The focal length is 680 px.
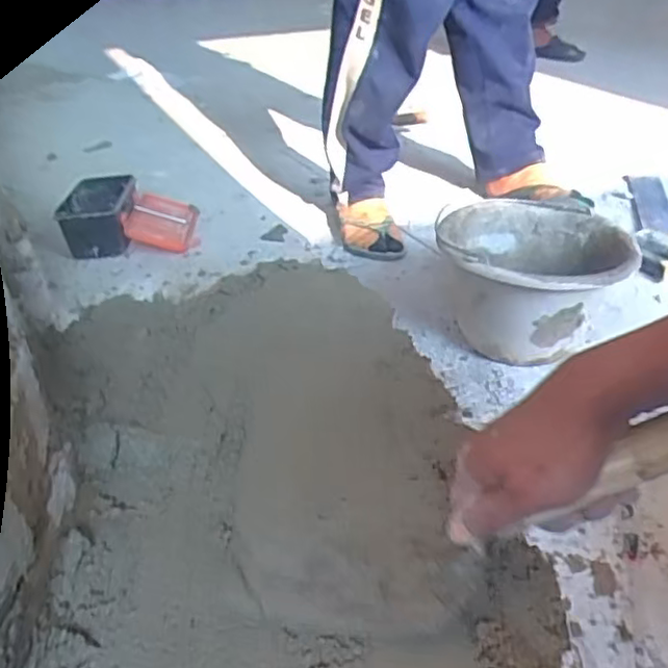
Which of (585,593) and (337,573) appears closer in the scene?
(337,573)

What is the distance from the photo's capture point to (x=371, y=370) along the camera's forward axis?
65.0cm

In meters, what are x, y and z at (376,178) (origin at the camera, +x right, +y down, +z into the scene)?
(0.079, -0.290, 1.264)

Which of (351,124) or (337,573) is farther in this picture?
(351,124)

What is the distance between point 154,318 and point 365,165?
2.053 feet

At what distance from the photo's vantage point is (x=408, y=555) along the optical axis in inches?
17.93

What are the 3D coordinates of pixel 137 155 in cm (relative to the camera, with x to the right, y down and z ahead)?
(-34.9, -31.8, 120.6)

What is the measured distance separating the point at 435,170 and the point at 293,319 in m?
0.948

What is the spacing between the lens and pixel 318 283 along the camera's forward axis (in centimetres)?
78.2

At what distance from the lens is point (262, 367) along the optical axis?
64.8cm

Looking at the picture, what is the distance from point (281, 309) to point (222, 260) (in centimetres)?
13.5

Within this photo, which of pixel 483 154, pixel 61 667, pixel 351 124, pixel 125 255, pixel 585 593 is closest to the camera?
pixel 61 667

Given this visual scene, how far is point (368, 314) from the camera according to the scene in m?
0.730

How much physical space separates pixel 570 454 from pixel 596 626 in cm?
31.7

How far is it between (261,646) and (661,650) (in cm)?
37.0

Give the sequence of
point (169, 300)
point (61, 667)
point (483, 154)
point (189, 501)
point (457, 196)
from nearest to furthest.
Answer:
point (61, 667), point (189, 501), point (169, 300), point (483, 154), point (457, 196)

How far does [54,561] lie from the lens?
45.7 cm

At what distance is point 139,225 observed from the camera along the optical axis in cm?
86.7

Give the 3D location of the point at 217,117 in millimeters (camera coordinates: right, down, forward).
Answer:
(-340, -635, 1983)

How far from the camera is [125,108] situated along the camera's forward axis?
134.4 centimetres

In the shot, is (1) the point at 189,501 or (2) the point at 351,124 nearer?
(1) the point at 189,501

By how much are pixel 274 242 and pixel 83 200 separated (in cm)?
26.3

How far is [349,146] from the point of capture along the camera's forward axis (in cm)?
119.1
